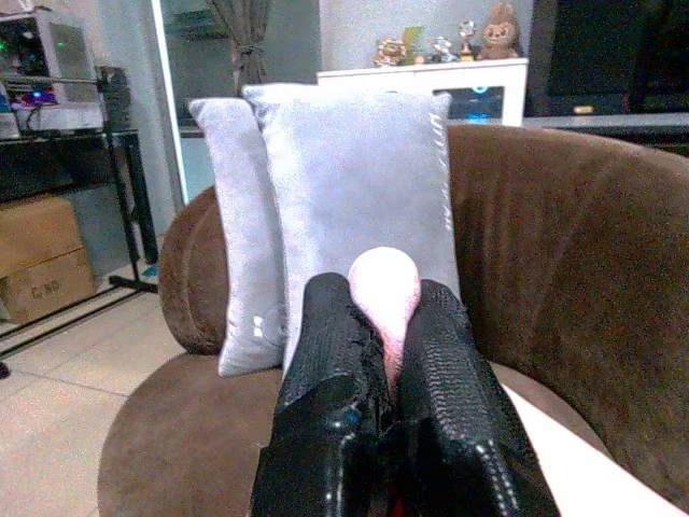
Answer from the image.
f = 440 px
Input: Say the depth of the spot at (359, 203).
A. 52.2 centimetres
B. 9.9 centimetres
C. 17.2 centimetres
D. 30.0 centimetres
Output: A. 52.2 centimetres
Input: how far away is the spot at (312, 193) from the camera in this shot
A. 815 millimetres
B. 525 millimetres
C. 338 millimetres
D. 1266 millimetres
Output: B. 525 millimetres
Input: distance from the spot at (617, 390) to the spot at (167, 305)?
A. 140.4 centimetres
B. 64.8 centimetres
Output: B. 64.8 centimetres
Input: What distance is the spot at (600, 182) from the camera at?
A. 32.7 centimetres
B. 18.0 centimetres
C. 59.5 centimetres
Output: C. 59.5 centimetres
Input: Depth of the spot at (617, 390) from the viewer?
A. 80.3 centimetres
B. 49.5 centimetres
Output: B. 49.5 centimetres
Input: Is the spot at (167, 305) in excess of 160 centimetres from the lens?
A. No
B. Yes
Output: A. No
